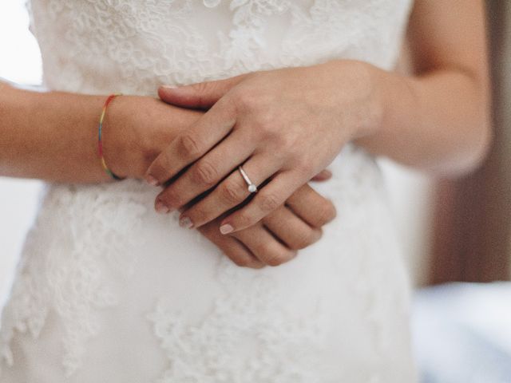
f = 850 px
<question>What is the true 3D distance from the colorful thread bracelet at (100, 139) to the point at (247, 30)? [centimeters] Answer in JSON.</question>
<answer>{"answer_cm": 13.9}</answer>
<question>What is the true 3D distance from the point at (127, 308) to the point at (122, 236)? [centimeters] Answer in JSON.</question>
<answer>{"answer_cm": 5.5}</answer>
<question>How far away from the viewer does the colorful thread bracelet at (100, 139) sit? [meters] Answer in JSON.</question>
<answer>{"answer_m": 0.618}</answer>
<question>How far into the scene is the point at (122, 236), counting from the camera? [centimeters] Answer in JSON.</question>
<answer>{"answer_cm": 64.6}</answer>
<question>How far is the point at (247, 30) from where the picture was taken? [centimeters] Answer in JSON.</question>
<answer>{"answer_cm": 64.3}</answer>
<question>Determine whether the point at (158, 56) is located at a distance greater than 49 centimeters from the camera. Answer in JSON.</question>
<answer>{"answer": true}</answer>
